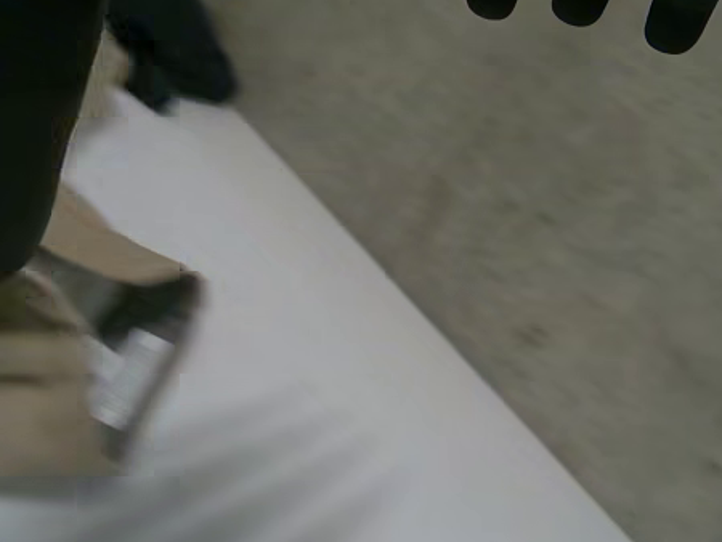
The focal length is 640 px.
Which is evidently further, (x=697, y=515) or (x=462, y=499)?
(x=697, y=515)

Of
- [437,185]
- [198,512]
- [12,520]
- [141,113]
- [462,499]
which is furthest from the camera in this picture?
[437,185]

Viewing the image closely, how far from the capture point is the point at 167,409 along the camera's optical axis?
0.317 m

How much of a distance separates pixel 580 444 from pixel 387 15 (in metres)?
0.522

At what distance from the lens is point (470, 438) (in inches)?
20.89

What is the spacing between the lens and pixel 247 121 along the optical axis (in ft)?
2.695

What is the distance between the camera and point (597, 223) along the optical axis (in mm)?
630

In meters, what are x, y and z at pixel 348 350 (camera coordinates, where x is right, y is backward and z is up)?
(-0.009, -0.504, -0.062)

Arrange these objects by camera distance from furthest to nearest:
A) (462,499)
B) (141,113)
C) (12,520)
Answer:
(141,113) > (462,499) > (12,520)

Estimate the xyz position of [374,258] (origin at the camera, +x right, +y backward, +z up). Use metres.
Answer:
(0.016, -0.738, 0.015)

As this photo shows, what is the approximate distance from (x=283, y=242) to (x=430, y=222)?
0.197 meters

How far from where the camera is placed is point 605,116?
62.4 cm

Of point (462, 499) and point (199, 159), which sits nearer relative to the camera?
point (462, 499)

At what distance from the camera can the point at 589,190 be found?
632 millimetres

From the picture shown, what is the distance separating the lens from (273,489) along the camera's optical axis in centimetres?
32.2

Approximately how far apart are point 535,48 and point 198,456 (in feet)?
1.781

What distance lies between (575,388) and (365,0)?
0.503 metres

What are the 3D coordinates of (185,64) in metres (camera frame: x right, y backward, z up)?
(-0.200, -0.713, 0.235)

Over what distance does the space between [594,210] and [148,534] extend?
519mm

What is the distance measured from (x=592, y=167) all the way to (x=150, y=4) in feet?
1.603

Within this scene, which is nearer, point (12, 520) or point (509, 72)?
point (12, 520)

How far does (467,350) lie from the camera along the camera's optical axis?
0.689 meters

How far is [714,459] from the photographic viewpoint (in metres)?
0.585
